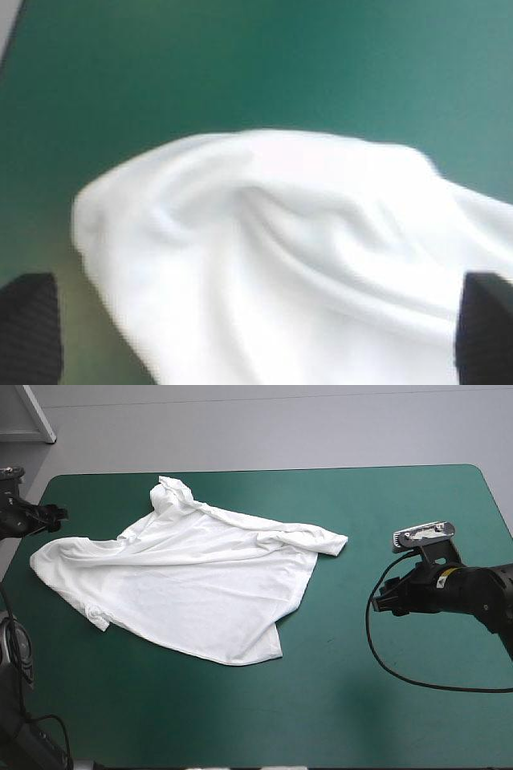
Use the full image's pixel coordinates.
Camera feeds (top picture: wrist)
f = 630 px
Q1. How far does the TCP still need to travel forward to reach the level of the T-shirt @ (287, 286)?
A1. Approx. 135mm.

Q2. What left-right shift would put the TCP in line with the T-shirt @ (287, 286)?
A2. Right by 13mm.

